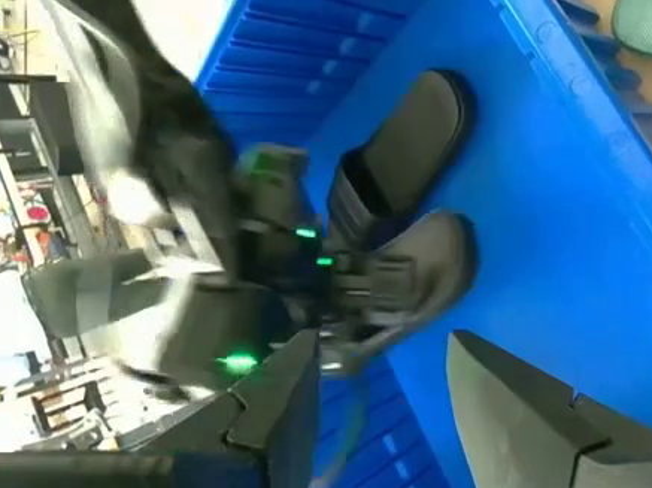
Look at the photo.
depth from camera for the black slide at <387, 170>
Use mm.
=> Maybe 532 millimetres.
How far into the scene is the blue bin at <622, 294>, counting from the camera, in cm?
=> It's 42 centimetres away.
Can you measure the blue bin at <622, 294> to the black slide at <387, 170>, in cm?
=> Best guess: 26 centimetres.
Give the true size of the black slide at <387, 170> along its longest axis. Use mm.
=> Looks like 222 millimetres.
